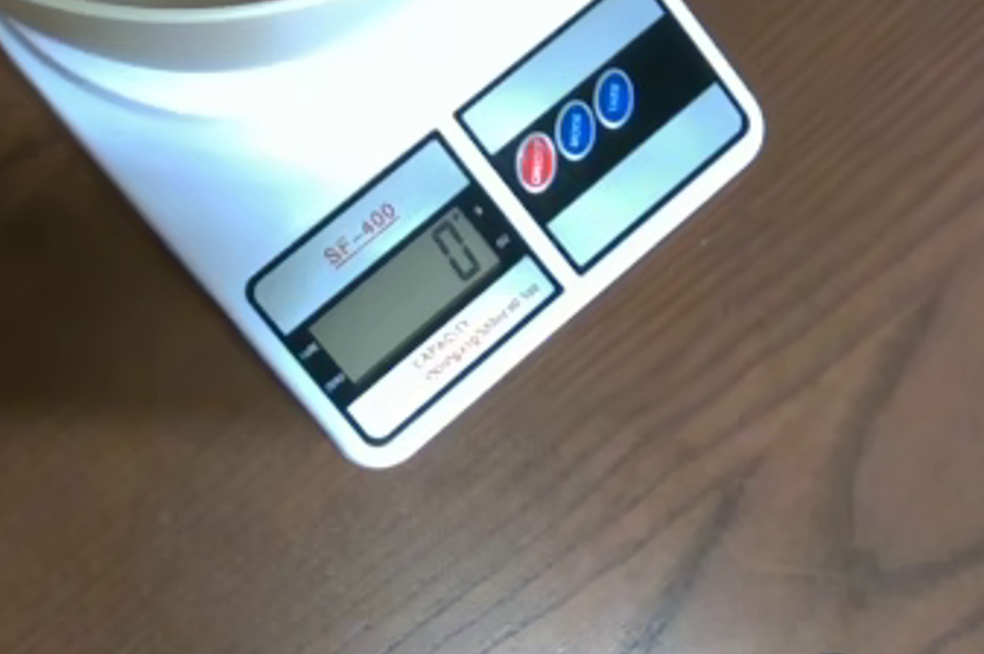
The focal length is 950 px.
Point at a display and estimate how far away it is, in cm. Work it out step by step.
Location: (445, 258)
Endpoints: (330, 358), (480, 232)
Size in the image = √((480 − 330)² + (358 − 232)²) = 196 px
Actual size ≈ 5.3 cm
Distance from the camera = focal length × actual size / size in the image = 950 × 5.3 / 196 = 25.7 cm
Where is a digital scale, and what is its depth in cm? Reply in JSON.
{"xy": [407, 191], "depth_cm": 25.2}
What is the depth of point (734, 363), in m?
0.274
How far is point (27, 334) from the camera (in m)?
0.261
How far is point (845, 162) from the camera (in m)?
0.283
